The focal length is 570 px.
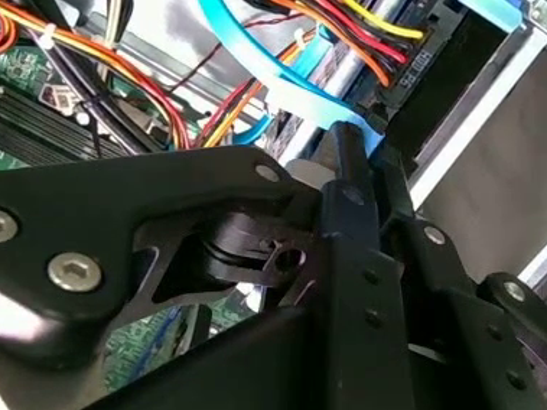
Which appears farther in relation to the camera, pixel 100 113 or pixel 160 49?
pixel 160 49

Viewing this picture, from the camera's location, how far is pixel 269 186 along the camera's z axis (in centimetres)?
11.0

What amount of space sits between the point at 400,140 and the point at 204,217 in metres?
0.083

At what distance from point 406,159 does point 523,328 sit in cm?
7.3

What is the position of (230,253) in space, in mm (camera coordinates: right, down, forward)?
(-8, 9, 112)

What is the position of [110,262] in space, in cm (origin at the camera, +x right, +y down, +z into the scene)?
(-2.1, 0.8, 7.7)

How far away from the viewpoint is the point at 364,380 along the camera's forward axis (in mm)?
71

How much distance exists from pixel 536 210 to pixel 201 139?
14.4 centimetres

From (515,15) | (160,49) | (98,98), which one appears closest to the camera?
(515,15)

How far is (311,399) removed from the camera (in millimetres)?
71

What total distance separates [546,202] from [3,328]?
19.7cm

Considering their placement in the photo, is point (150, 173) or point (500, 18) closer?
point (150, 173)

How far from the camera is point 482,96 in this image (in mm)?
158

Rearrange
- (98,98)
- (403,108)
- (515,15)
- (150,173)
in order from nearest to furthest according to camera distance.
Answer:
(150,173)
(515,15)
(403,108)
(98,98)

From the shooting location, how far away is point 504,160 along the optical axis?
26.0 centimetres

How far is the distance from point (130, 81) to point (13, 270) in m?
0.169

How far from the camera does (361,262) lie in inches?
3.73

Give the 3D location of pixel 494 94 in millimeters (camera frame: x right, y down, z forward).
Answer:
(63, -31, 157)

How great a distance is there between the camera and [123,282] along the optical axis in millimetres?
76

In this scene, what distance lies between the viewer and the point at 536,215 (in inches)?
8.42

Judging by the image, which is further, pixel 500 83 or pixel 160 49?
pixel 160 49

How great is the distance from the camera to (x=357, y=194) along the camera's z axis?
120 millimetres
